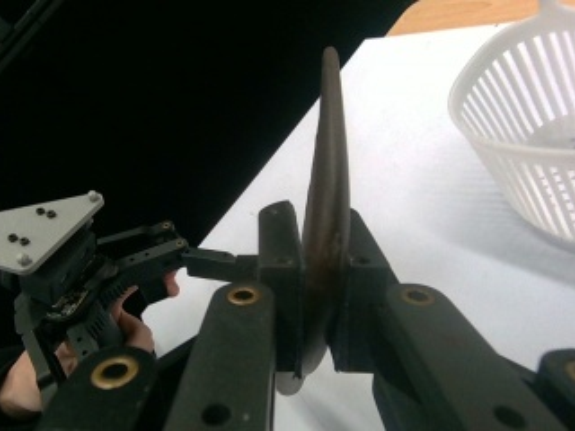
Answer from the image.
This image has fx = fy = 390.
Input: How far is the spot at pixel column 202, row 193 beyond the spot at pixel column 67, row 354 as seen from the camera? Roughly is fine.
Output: 96 centimeters
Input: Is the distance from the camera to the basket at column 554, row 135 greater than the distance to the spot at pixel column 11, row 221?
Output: yes
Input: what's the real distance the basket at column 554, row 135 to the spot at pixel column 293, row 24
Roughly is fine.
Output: 106 centimeters
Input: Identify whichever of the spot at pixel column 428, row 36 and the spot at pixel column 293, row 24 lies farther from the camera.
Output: the spot at pixel column 293, row 24
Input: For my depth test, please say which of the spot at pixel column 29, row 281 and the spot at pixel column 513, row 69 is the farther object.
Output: the spot at pixel column 513, row 69
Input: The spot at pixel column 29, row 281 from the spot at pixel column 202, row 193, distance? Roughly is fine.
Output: 98 centimeters
